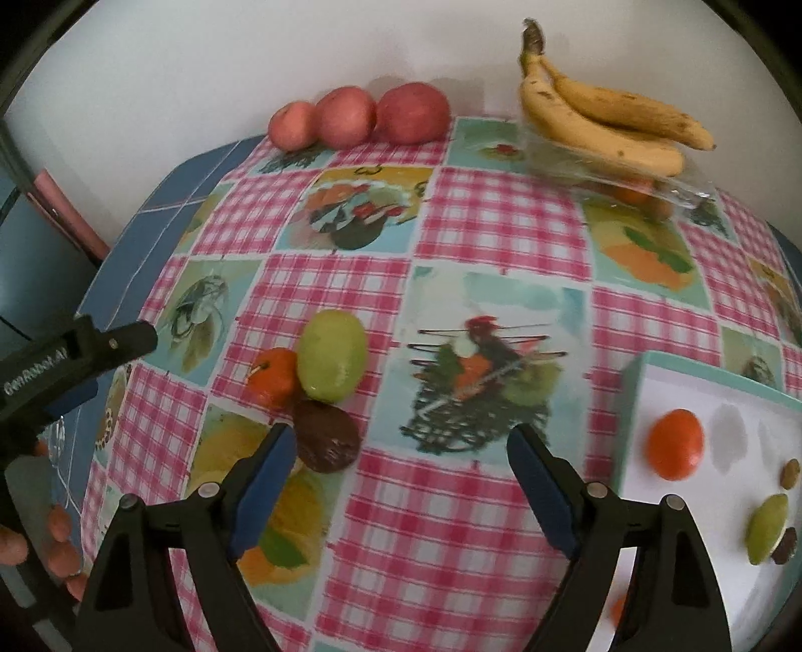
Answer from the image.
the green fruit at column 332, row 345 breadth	3.6 centimetres
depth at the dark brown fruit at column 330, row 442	13.7 centimetres
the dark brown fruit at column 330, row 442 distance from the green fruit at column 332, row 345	4.8 centimetres
